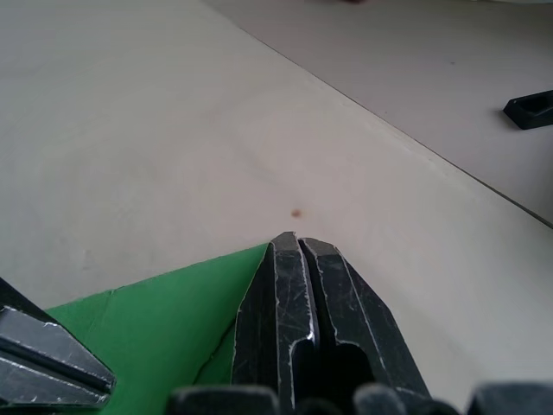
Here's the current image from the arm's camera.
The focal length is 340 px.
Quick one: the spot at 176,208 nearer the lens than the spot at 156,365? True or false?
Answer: false
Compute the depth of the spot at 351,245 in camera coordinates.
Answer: 0.109 m
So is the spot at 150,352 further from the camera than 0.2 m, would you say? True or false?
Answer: false
